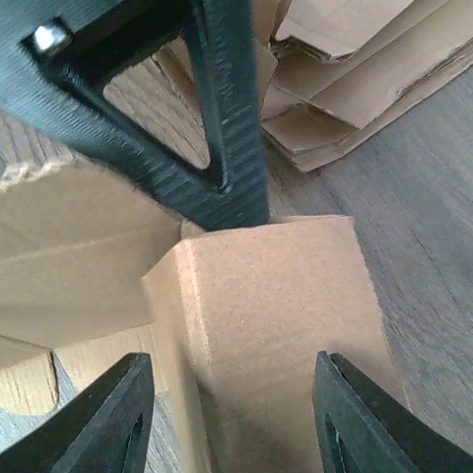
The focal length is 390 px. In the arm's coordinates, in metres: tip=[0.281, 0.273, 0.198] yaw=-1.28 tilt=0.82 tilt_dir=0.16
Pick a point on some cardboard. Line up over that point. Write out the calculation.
Cardboard: at (240, 373)
Spot straight below the gripper: (233, 375)
Offset right in the picture ≈ 0.002 m
Offset up in the picture ≈ 0.000 m
Picture right, in the arm's axes = (cos(yaw), sin(yaw)) = (cos(-1.28), sin(-1.28)) = (0.287, -0.958)
Picture up, in the arm's axes = (-sin(yaw), cos(yaw)) = (0.958, 0.287)
Move = offset right × picture right + offset up × picture up = 0.002 × (0.287, -0.958) + 0.000 × (0.958, 0.287) = (0.001, -0.002) m
New position = tip + move = (0.281, 0.273) + (0.001, -0.002) = (0.282, 0.271) m
Length of the move = √(0.001² + (-0.002)²) = 0.002 m
Lined up to begin with (within 0.02 m)? 0.002 < 0.02, so yes
